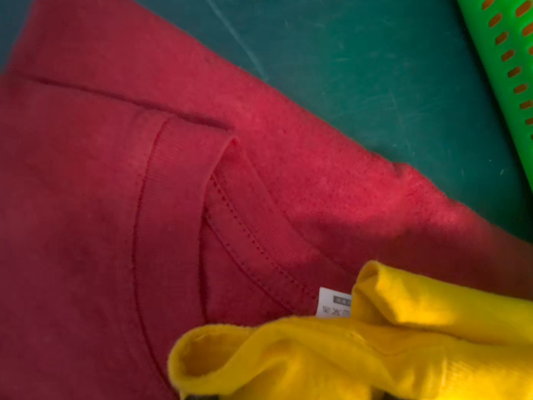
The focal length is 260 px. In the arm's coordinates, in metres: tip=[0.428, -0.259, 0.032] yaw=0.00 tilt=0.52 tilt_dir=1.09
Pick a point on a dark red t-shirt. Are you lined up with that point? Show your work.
Dark red t-shirt: pixel (151, 202)
Spot straight below the gripper: (296, 359)
Offset right in the image ≈ -0.053 m
Offset up in the image ≈ 0.060 m
Image right, in the arm's axes = (cos(yaw), sin(yaw)) = (cos(0.00), sin(0.00)) = (1.000, 0.000)
Image up, in the arm's axes = (-sin(yaw), cos(yaw)) = (0.000, 1.000)
Move = offset right × image right + offset up × image up = -0.053 × (1.000, 0.000) + 0.060 × (0.000, 1.000) = (-0.053, 0.060) m
New position = tip + move = (0.428, -0.259) + (-0.053, 0.060) = (0.375, -0.199) m
Distance to move = √((-0.053)² + 0.060²) = 0.080 m
Lined up (within 0.02 m)? 0.080 ≥ 0.02, so no
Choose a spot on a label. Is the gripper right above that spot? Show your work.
Label: pixel (335, 302)
Spot straight below the gripper: (296, 359)
Offset right in the image ≈ 0.015 m
Offset up in the image ≈ 0.022 m
Image right, in the arm's axes = (cos(yaw), sin(yaw)) = (cos(0.00), sin(0.00)) = (1.000, 0.000)
Image up, in the arm's axes = (-sin(yaw), cos(yaw)) = (0.000, 1.000)
Move = offset right × image right + offset up × image up = 0.015 × (1.000, 0.000) + 0.022 × (0.000, 1.000) = (0.015, 0.022) m
New position = tip + move = (0.428, -0.259) + (0.015, 0.022) = (0.443, -0.237) m
Distance to move = √(0.015² + 0.022²) = 0.027 m
Lined up (within 0.02 m)? 0.027 ≥ 0.02, so no
